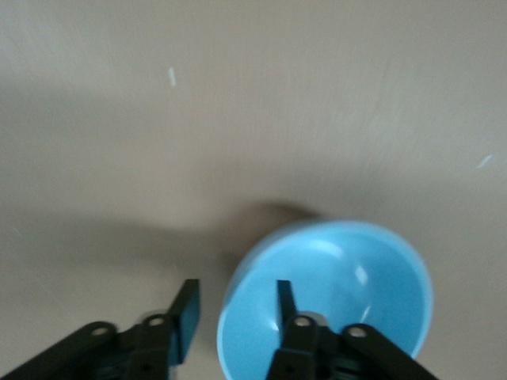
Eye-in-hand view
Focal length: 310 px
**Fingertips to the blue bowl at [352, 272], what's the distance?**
8.8cm.

